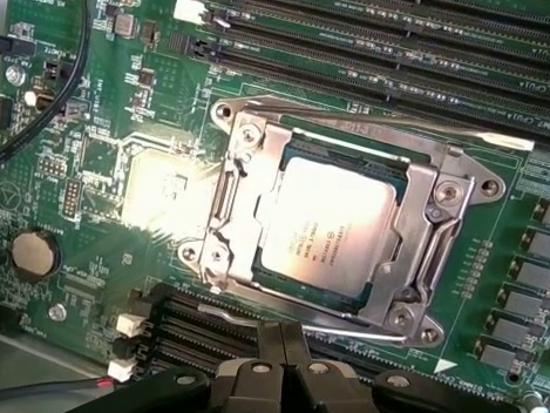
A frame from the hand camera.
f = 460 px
How far into the scene is the spot at pixel (278, 340), counting from the camera? Report lengths in inches. Reply in plain English.
Answer: From the look of it, the spot at pixel (278, 340) is 5.4 inches from the camera.
What distance separates the square metal-framed socket at (443, 210) from the camera? Report lengths in inches. Reply in plain English.
Answer: The scene depth at the square metal-framed socket at (443, 210) is 6.1 inches.
The spot at pixel (421, 202) and the green motherboard at (81, 127): which is further from the camera? Reply in plain English.
Answer: Between the spot at pixel (421, 202) and the green motherboard at (81, 127), the more distant from the lens is the green motherboard at (81, 127).
How far is the green motherboard at (81, 127) located from the cpu at (326, 230)? Report lengths in inches. Reply in plain English.
Answer: The distance from the green motherboard at (81, 127) to the cpu at (326, 230) is 4.1 inches.
Camera distance of the cpu at (326, 230)? Report lengths in inches. Reply in plain English.
Answer: The depth of the cpu at (326, 230) is 6.4 inches.
